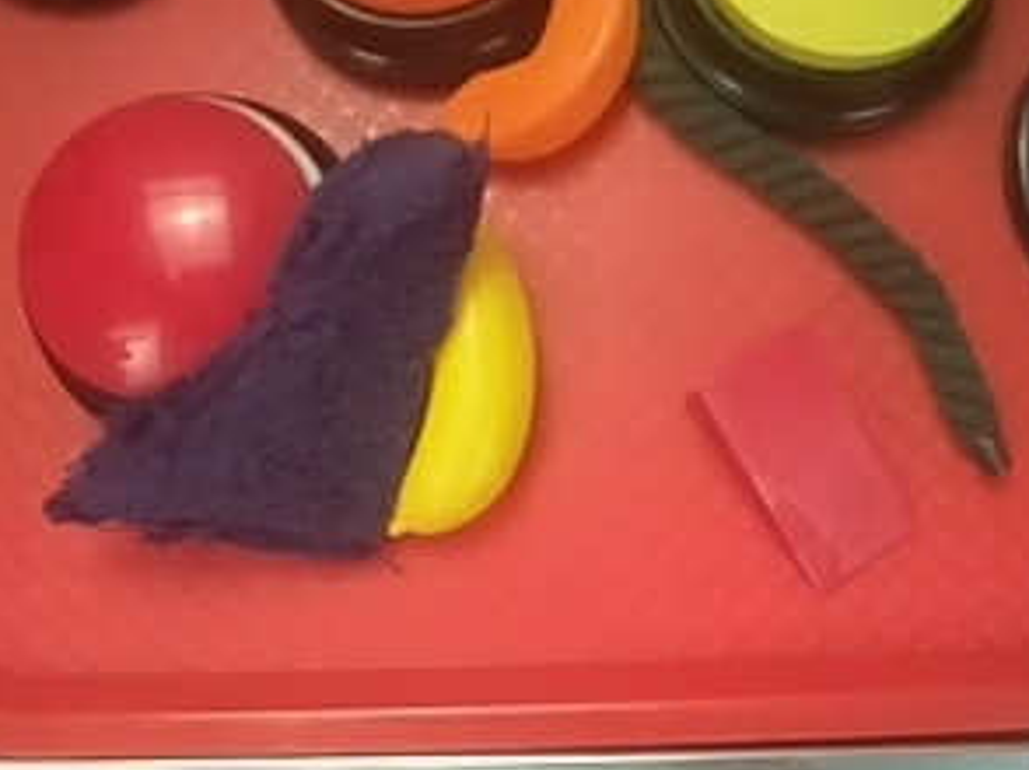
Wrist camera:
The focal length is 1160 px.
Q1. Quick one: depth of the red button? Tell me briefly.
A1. Roughly 253 mm from the viewpoint.

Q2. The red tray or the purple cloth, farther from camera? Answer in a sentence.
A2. The red tray lies farther out.

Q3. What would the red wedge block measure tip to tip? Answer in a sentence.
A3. That's around 61 mm.

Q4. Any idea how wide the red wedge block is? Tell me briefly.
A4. Maybe 31 mm.

